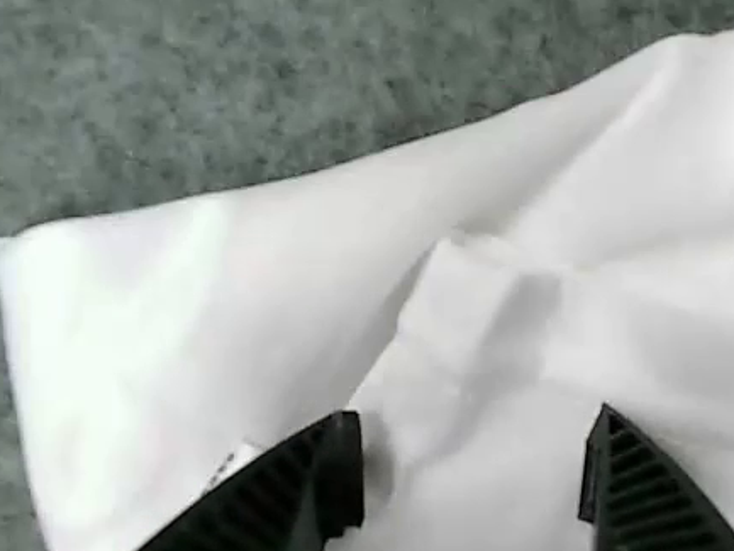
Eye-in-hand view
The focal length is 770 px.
how far between point (619, 346) and point (0, 311)
Report lengths in centimetres. Roughly is fine. 10 centimeters
Please compute the straight-line distance between point (204, 451) and point (534, 390). Report lengths in centimetres. Roughly is fine. 6 centimeters
distance from camera to point (158, 400) in centimetres? Roughly is fine. 12 centimeters
Estimate how far point (329, 19) lies from point (158, 400) in the physical scene. Report lengths in centimetres. Roughly is fine. 7 centimeters
Could you estimate how far point (534, 390) is from the camera in centimetres? Roughly is fine. 13 centimeters
Need depth of point (244, 445) from the camera. Report lengths in centimetres. Roughly is fine. 13 centimeters
